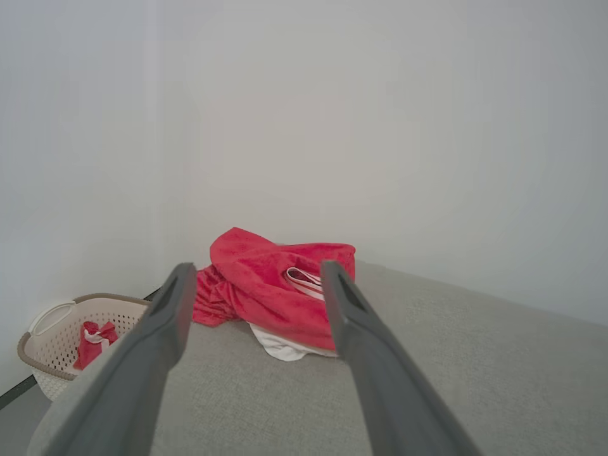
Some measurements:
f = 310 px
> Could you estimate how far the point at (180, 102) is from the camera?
714 mm
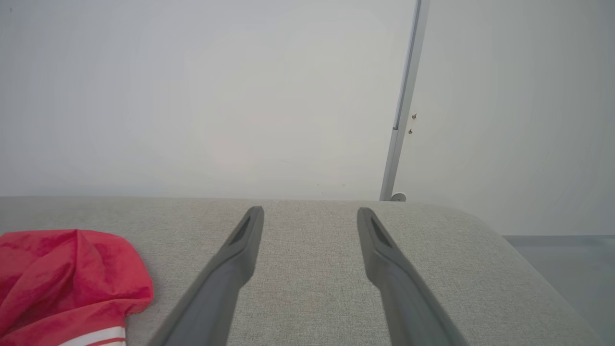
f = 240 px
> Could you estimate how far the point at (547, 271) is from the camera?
808 mm
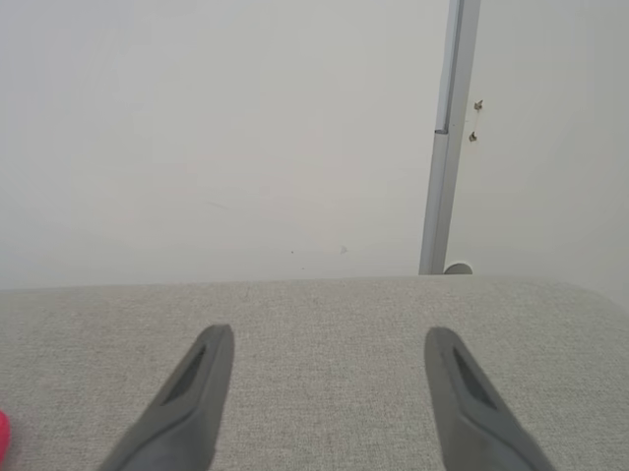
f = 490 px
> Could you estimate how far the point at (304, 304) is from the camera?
396 mm
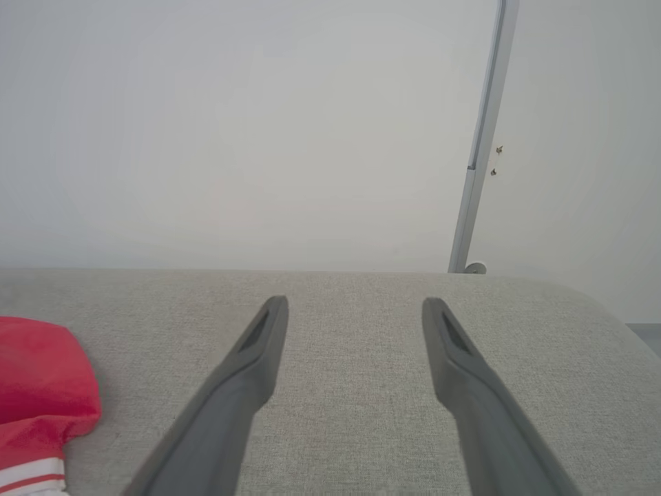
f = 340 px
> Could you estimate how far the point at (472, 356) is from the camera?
78 mm
